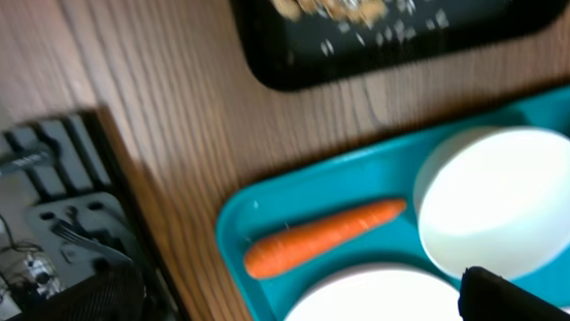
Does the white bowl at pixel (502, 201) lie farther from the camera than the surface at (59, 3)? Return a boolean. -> True
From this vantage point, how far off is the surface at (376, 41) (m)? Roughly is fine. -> Approx. 0.22 meters.
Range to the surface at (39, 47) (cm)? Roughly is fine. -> Approx. 22 centimeters.
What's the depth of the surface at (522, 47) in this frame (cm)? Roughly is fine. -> Approx. 23 centimeters.
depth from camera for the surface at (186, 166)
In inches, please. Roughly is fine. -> Approx. 10 inches.
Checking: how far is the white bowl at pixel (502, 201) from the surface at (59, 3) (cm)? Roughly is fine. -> Approx. 35 centimeters.
